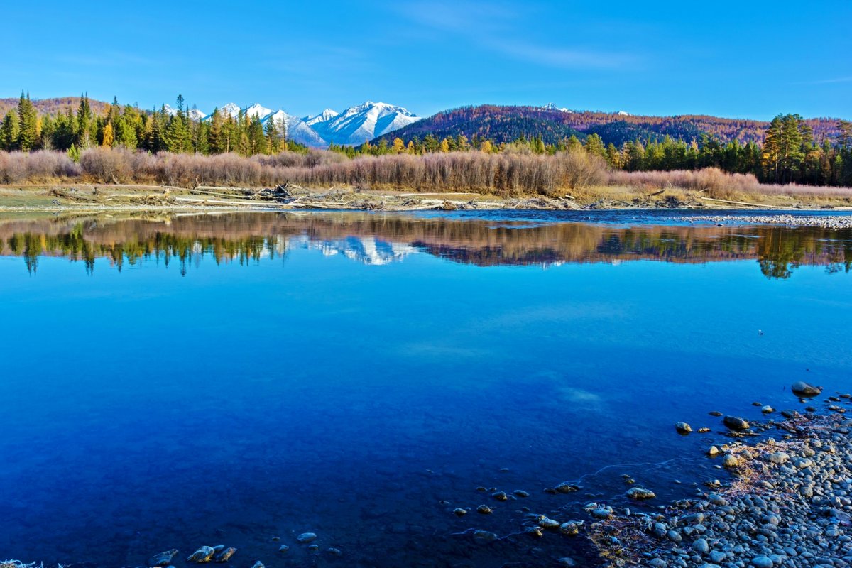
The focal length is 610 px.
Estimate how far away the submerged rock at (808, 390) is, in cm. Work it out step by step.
Edge pixels: (791, 387), (820, 393)
Physical size ≈ 33.1 cm
Size in pixels = √((820 - 791)² + (393 - 387)²) = 30 px
Distance from the camera = focal length × physical size / size in pixels = 610 × 33.1 / 30 = 673.0 cm
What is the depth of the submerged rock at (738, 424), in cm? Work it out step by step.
Edge pixels: (722, 420), (749, 427)
Physical size ≈ 26.3 cm
Size in pixels = √((749 - 722)² + (427 - 420)²) = 28 px
Distance from the camera = focal length × physical size / size in pixels = 610 × 26.3 / 28 = 573.0 cm
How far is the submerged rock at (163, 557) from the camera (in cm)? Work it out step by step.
Edge pixels: (148, 562), (177, 553)
Physical size ≈ 18.1 cm
Size in pixels = √((177 - 148)² + (562 - 553)²) = 30 px
Distance from the camera = focal length × physical size / size in pixels = 610 × 18.1 / 30 = 368.0 cm
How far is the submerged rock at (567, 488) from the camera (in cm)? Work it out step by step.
Edge pixels: (554, 488), (579, 488)
Physical size ≈ 18.6 cm
Size in pixels = 579 - 554 = 25 px
Distance from the camera = focal length × physical size / size in pixels = 610 × 18.6 / 25 = 453.8 cm
